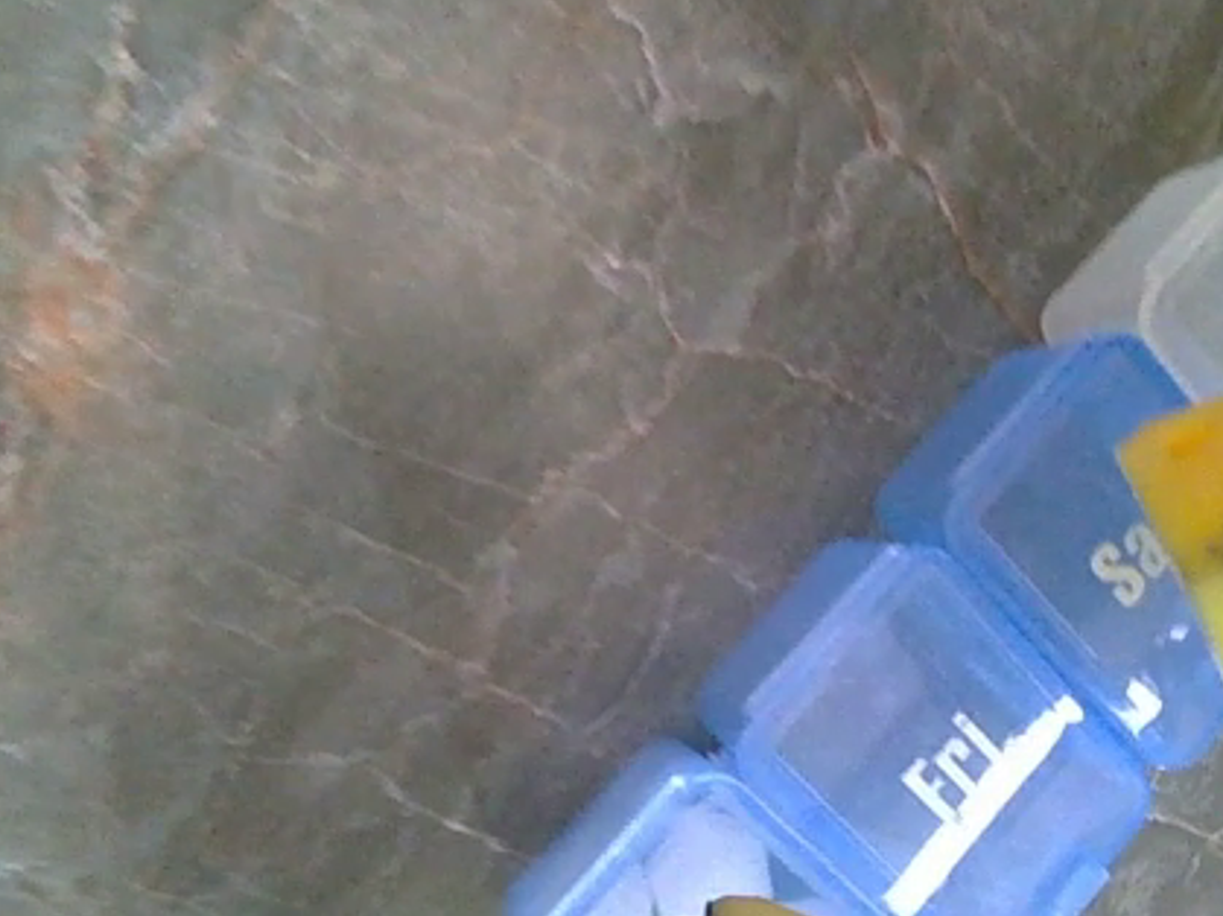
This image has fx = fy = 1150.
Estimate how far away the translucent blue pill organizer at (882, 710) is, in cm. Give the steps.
Actual size ~ 2.8 cm
Edges: (824, 857), (1038, 654)
Size in pixels = sqrt((1038 - 824)**2 + (857 - 654)**2) = 295 px
Depth = focal length * actual size / size in pixels = 1150 * 2.8 / 295 = 10.9 cm
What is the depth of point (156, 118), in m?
0.105
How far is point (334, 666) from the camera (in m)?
0.114
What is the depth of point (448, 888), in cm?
11.9
